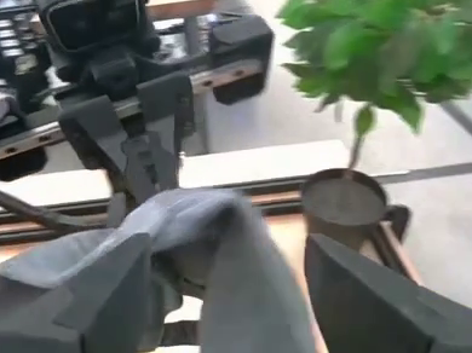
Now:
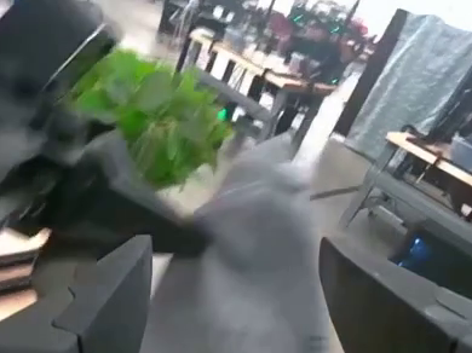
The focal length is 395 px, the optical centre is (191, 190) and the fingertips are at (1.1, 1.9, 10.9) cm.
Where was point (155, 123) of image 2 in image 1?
[426, 10]
